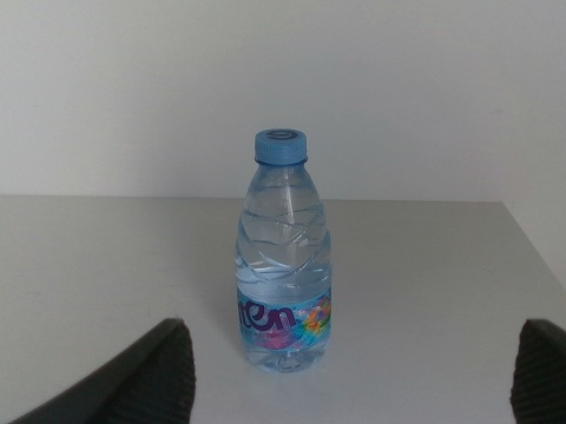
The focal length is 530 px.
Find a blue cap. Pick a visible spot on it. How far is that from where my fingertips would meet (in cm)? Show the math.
Where the fingertips would meet: at (358, 353), depth ≈ 11.9 cm
Blue cap: at (280, 141), depth ≈ 31.9 cm
Forward = object depth − fingertip depth = 31.9 − 11.9 = 20.0 cm
Right of the fingertips ≈ -3.6 cm
Down from the fingertips ≈ -7.3 cm
Total distance = √(forward² + right² + down²) = √(20.0² + (-3.6)² + (-7.3)²) = 21.6 cm
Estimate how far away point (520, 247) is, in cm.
55.7
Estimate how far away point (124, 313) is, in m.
0.437
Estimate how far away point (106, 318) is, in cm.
43.2
